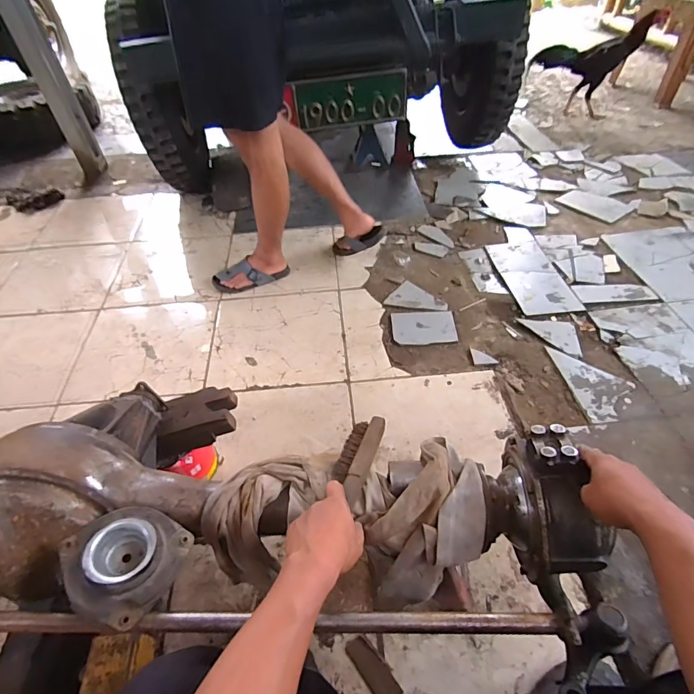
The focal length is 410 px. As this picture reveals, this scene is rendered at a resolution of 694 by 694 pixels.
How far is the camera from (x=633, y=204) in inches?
65.71

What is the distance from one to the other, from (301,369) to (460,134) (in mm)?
1366

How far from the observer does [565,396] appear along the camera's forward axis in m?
1.055

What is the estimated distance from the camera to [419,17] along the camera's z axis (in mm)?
1195

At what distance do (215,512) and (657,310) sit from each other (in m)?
1.341

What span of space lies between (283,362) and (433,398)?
0.431 metres

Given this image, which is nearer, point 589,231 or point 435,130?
point 589,231

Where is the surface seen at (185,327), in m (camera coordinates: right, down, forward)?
(-0.504, -0.056, 1.286)

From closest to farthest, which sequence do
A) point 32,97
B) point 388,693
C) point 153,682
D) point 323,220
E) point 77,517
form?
point 153,682 < point 77,517 < point 388,693 < point 323,220 < point 32,97

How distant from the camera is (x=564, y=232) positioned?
1.566 m

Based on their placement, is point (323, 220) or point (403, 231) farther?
point (323, 220)

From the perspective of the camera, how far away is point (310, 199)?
1.785m

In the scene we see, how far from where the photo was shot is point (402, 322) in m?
1.269

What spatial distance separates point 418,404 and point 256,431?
41.7 cm

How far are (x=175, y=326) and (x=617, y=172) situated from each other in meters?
1.868

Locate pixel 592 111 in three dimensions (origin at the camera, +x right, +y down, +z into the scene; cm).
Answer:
(128.1, -122.3, 229.5)

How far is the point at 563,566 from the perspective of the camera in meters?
0.497

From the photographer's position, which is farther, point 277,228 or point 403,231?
point 403,231

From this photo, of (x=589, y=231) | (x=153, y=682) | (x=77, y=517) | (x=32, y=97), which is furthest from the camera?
(x=32, y=97)

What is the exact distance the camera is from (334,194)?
1.292 meters

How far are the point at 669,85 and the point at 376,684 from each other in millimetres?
2828

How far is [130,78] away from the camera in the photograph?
53.23 inches

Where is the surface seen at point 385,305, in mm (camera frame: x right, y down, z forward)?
(121, -127, 1333)
